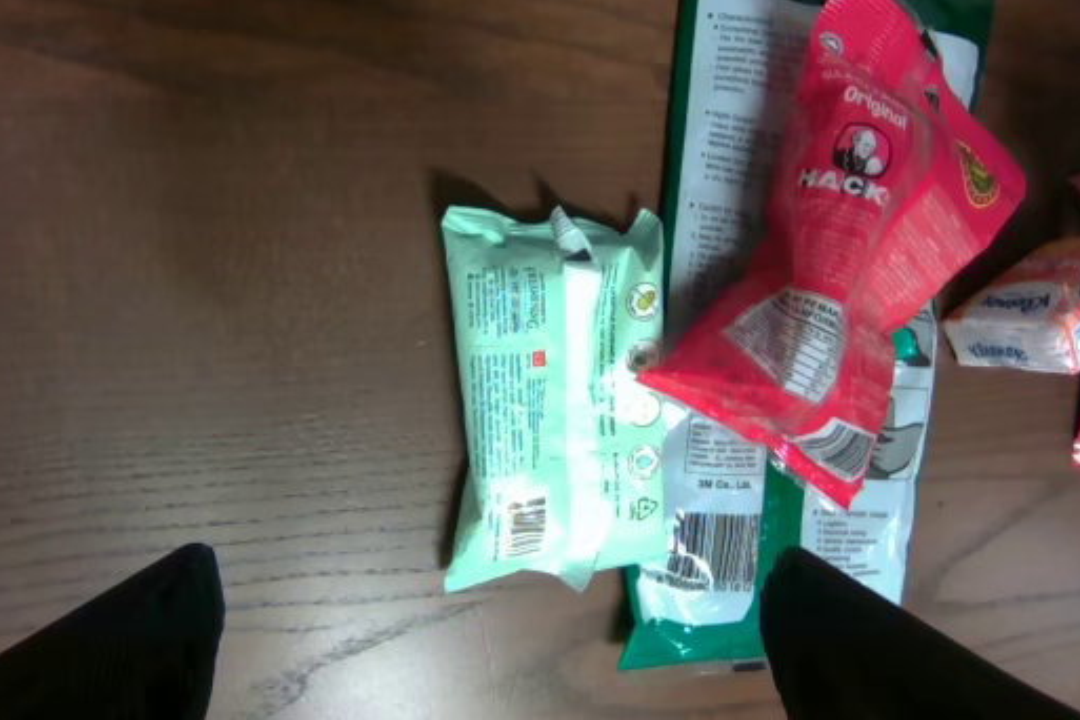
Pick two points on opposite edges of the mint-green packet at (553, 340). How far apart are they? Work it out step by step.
Real span ≈ 12.7 cm
Edges: (553, 210), (555, 573)
Span in pixels = √((555 - 553)² + (573 - 210)²) = 363 px
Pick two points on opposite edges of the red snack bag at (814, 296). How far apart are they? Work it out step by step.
Real span ≈ 14.6 cm
Edges: (739, 431), (940, 70)
Span in pixels = √((940 - 739)² + (431 - 70)²) = 413 px
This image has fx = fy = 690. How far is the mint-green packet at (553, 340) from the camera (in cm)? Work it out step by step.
Distance from the camera = focal length × real span / span in pixels = 690 × 12.7 / 363 = 24.1 cm
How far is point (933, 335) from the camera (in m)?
0.282
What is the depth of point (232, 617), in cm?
23.0
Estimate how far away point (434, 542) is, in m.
0.248
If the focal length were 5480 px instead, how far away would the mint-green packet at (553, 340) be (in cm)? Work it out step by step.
Distance from the camera = focal length × real span / span in pixels = 5480 × 12.7 / 363 = 191.7 cm
